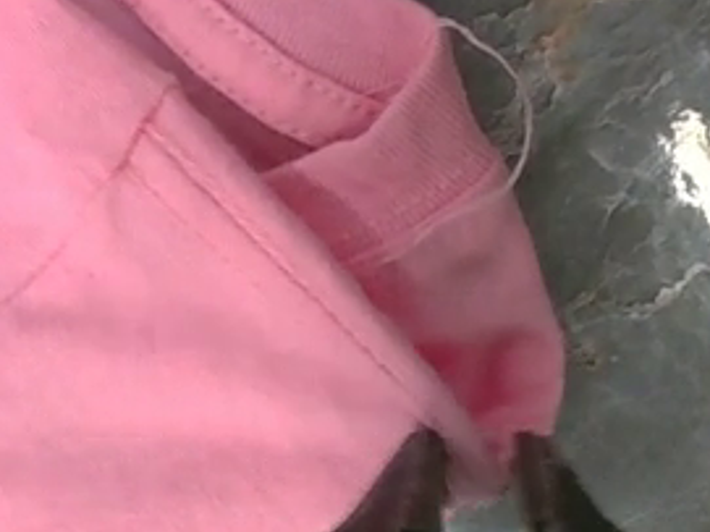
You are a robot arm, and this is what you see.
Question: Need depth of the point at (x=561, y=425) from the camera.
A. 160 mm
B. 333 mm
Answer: A

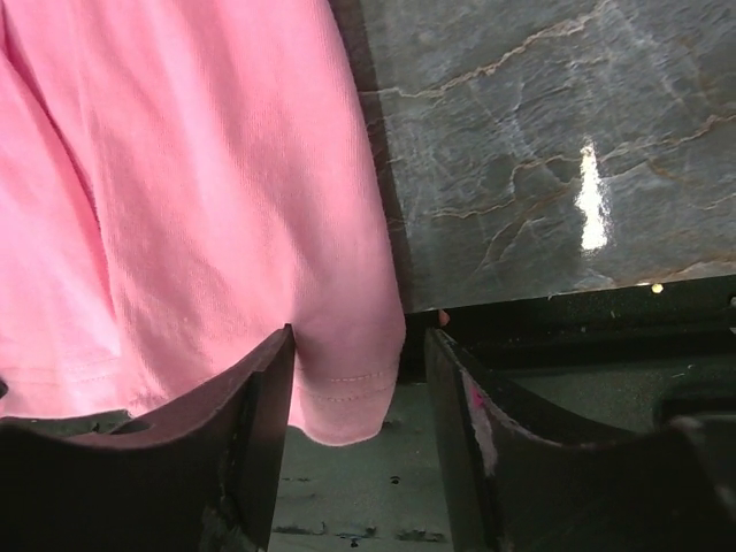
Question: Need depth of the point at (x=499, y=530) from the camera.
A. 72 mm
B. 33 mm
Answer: A

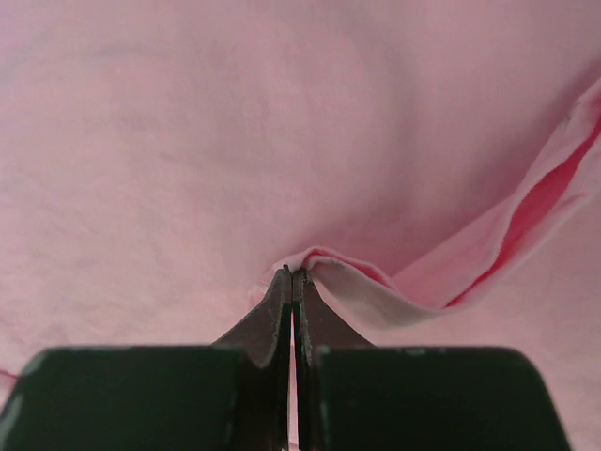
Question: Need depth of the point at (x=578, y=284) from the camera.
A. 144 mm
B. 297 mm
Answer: A

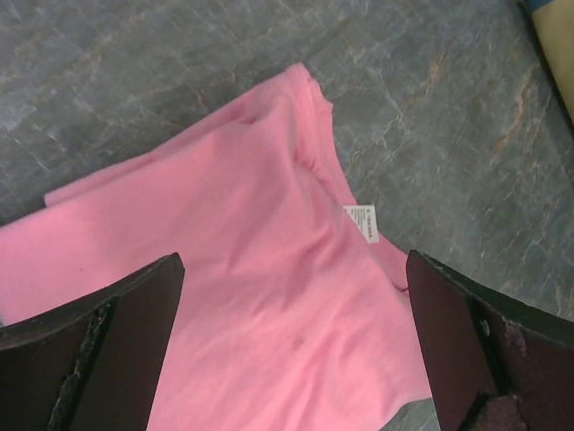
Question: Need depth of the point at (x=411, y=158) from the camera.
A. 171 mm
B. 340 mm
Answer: B

